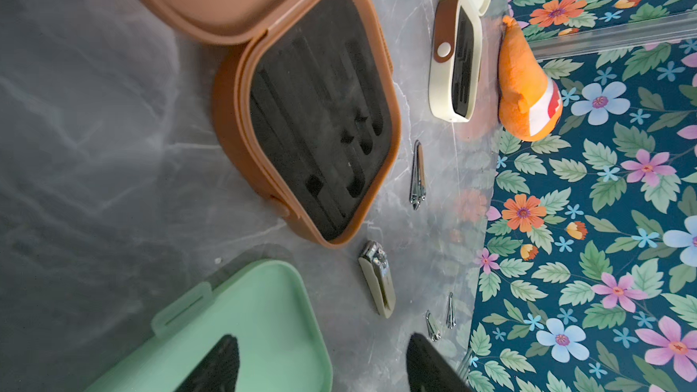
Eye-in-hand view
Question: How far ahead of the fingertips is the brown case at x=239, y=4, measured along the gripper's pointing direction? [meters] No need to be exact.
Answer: 0.05

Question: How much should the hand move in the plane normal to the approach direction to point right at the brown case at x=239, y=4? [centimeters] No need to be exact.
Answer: 3 left; 10 up

